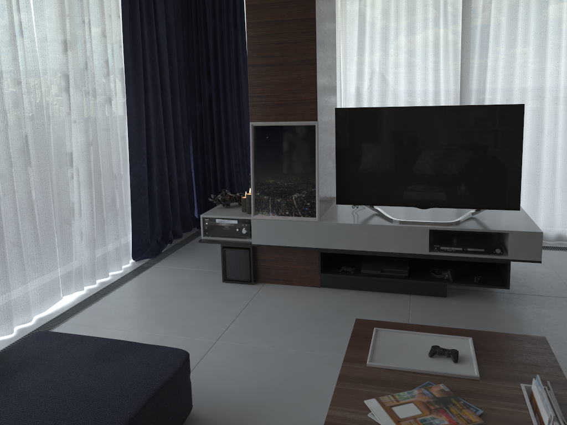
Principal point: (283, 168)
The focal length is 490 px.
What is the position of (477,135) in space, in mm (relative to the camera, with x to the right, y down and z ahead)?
(1284, -223, 3246)

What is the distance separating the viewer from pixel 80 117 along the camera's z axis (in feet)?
11.7

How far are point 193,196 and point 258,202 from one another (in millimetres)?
1864

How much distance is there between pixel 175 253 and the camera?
14.5 feet

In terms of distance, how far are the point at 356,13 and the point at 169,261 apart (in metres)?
2.88

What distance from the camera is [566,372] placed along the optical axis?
7.86 ft

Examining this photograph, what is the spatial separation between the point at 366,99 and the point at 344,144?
1.42 meters

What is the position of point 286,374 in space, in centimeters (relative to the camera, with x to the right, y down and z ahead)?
(2, 103, 245)

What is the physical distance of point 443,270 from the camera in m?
3.39

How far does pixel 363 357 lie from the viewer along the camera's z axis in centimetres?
194

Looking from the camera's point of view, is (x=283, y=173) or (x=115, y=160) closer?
(x=283, y=173)

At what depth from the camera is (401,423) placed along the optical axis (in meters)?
1.53

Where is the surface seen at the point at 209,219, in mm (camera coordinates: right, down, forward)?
(-563, 385, 3725)

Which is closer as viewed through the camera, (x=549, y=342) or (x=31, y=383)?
(x=31, y=383)

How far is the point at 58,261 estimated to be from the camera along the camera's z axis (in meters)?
3.34

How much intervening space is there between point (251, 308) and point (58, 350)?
134cm

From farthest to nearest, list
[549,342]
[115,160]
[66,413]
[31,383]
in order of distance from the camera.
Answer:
[115,160] > [549,342] > [31,383] > [66,413]

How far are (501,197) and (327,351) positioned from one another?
5.18 ft

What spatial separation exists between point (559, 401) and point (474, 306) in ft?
5.13

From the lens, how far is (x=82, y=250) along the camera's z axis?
3556 millimetres

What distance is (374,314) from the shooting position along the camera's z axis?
3.10m

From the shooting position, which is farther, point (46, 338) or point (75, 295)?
point (75, 295)

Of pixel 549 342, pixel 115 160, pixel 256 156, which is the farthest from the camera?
pixel 115 160
